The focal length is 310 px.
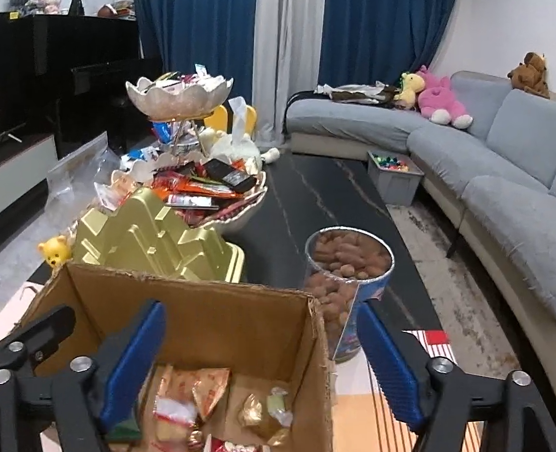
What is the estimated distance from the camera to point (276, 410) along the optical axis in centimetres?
27.7

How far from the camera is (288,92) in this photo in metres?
2.378

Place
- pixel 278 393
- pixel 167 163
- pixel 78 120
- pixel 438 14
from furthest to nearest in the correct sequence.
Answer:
pixel 438 14 → pixel 78 120 → pixel 167 163 → pixel 278 393

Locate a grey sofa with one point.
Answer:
[530,198]

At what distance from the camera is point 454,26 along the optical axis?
197.7 centimetres

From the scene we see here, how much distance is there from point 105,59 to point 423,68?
257.8 cm

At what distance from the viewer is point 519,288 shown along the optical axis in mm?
724

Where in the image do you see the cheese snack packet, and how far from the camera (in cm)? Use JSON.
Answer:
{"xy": [170, 417], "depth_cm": 24.4}

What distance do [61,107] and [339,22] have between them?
2.128m

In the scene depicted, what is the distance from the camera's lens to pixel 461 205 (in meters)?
1.120

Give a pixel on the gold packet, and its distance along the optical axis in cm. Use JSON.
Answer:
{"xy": [260, 414], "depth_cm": 27.2}

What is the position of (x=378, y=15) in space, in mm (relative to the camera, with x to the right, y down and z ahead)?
(863, -1722, 1997)

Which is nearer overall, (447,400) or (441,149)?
(447,400)

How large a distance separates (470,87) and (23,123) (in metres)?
3.070

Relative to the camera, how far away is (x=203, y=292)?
0.786 ft

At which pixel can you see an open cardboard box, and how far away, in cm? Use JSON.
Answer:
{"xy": [207, 313], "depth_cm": 25.1}

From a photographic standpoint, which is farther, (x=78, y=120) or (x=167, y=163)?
(x=78, y=120)

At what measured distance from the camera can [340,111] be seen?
1.745m

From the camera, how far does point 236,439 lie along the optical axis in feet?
0.811

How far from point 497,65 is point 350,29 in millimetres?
1249

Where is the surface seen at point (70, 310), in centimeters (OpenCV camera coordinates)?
(-10.6, 4.5, 12.8)
